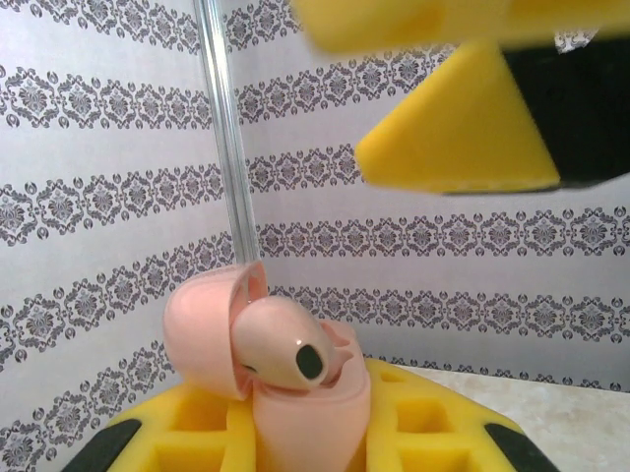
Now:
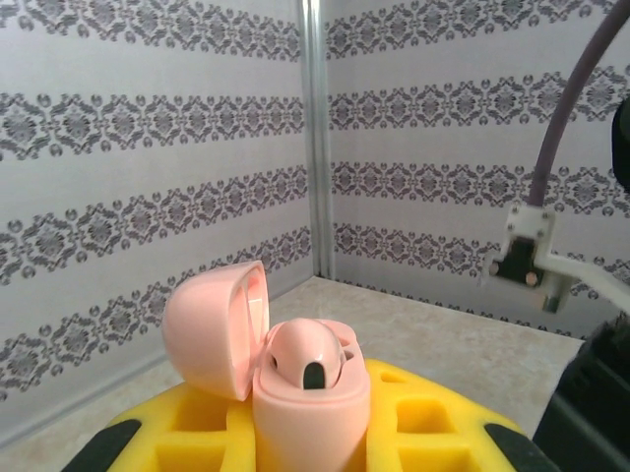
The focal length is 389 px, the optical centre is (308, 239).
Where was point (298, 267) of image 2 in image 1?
hidden
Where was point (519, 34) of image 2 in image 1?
hidden
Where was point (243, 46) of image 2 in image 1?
[150, 118]
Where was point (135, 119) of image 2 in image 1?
[25, 209]
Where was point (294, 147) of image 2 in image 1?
[216, 215]
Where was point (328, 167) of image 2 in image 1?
[253, 230]
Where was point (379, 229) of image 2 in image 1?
[313, 288]
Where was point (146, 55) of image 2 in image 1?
[34, 138]
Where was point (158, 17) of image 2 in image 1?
[47, 96]
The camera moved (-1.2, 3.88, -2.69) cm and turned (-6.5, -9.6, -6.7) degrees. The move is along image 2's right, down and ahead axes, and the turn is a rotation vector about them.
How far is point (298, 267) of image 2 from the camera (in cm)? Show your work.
Same point in image 1: hidden, so can't triangulate
Depth ≈ 85.1 cm
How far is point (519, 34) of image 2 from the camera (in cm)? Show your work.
Same point in image 1: hidden, so can't triangulate
Depth ≈ 56.2 cm
